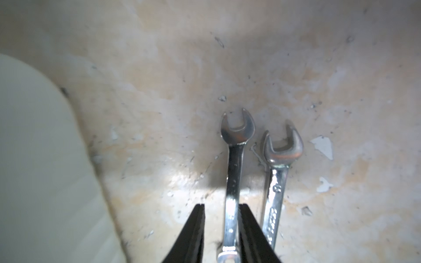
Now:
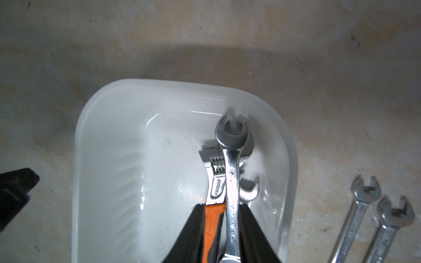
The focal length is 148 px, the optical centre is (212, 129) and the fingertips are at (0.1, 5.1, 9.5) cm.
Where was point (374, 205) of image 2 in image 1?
[257, 144]
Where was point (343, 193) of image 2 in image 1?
[212, 140]
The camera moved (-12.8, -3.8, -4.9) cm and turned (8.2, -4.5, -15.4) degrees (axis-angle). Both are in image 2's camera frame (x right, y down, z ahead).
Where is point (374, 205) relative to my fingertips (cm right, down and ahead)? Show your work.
Same point in image 1: (257, 144)
Lens distortion: small
Corrected for the turn = (257, 144) rotated by (-8.2, 4.5, 15.4) degrees = (263, 180)
Shift in x = 263 - 374 = -111 px
Pixels from centre = 263 - 212 = 51 px
Depth = (focal length * move right - pixels from centre * move ahead) / shift = (148 * (-12.8) - 51 * (-4.9)) / (-111) = (-1894.4 - (-249.9)) / (-111) = -1644.5 / (-111) = 14.8 cm
Right of the camera ≈ 16.3 cm
Down from the camera ≈ 7.1 cm
From the fingertips = (right, down, depth) - fingertips = (16.3, 7.1, 14.8) - (0.1, 5.1, 9.5) = (16.2, 2.0, 5.3) cm
Between the fingers? no
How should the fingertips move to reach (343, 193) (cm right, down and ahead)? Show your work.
Same point in image 1: (212, 140)
Lens distortion: small
Corrected for the turn = (212, 140) rotated by (-8.2, 4.5, 15.4) degrees = (218, 163)
Shift in x = 218 - 343 = -125 px
Pixels from centre = 218 - 212 = 6 px
Depth = (focal length * move right - pixels from centre * move ahead) / shift = (148 * (-12.8) - 6 * (-4.9)) / (-125) = (-1894.4 - (-29.4)) / (-125) = -1865 / (-125) = 14.9 cm
Right of the camera ≈ 13.2 cm
Down from the camera ≈ 6.0 cm
From the fingertips = (right, down, depth) - fingertips = (13.2, 6.0, 14.9) - (0.1, 5.1, 9.5) = (13.1, 0.9, 5.4) cm
Between the fingers? no
